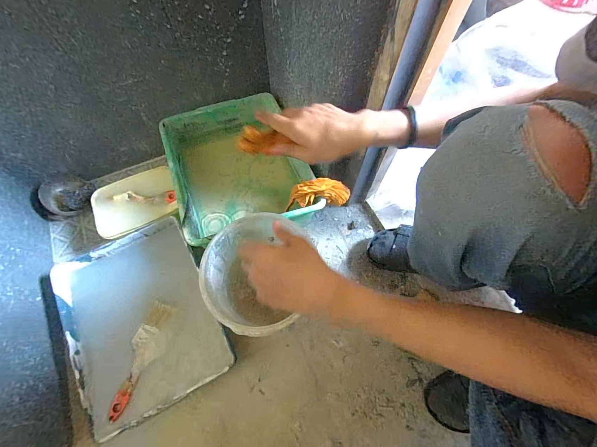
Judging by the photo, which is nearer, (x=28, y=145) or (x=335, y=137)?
(x=335, y=137)

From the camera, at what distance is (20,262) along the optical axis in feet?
1.91

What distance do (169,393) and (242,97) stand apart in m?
0.71

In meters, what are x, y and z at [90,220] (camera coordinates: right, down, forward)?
(-0.552, -0.007, 0.723)

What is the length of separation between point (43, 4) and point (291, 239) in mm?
583

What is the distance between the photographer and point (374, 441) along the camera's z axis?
0.53m

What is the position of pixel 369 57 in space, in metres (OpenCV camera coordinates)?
(0.102, -0.241, 0.396)

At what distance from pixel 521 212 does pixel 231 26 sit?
68.1 cm

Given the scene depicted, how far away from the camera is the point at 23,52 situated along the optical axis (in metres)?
0.49

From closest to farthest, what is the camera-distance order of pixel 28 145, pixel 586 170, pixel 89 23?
pixel 586 170 < pixel 89 23 < pixel 28 145

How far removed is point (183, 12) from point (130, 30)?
0.360 ft

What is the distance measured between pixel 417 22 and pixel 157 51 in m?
0.54

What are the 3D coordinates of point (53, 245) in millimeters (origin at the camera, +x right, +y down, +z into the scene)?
(-621, 57, 691)

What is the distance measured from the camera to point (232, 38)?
0.63 metres

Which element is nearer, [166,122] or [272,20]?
[272,20]

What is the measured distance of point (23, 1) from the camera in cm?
44.4

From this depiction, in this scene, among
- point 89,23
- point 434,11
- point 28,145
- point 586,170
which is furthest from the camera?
point 28,145

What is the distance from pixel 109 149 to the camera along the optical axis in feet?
2.38

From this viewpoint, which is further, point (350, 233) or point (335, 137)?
point (350, 233)

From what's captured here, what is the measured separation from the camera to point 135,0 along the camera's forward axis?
508 mm

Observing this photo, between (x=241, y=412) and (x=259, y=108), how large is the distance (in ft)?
2.40

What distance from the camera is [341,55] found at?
1.289 ft

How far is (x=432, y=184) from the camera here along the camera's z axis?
254 mm
